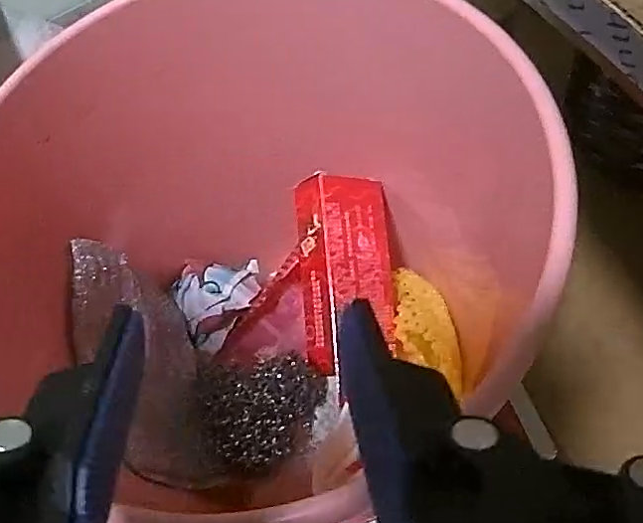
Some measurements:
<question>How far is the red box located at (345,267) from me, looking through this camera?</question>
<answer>I'd estimate 315 mm.</answer>
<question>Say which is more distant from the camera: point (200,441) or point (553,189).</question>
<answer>It would be point (200,441).</answer>
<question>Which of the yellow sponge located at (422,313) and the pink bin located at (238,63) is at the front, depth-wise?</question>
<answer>Closer: the pink bin</answer>
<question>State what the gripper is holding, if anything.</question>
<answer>The gripper isn't holding anything; its jaws are open with a gap between them.</answer>
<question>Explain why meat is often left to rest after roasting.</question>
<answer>Resting lets the juices settle back into the meat, so less runs out when it is cut.</answer>
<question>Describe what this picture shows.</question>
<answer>A gripper with two dark jaws reaches into a pink bin containing a red box, a dark scouring pad, something yellow and spongy, a crumpled wrapper and other discarded-looking items.</answer>
